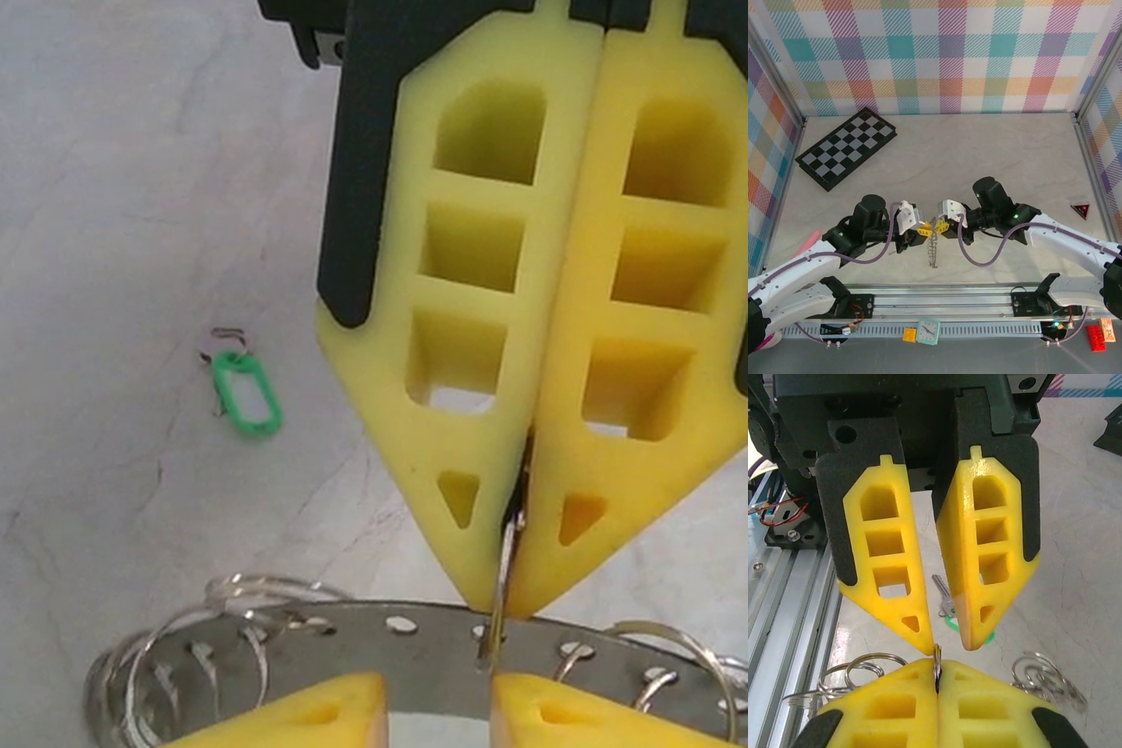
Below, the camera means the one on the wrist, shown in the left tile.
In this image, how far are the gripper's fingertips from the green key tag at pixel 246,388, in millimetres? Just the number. 266
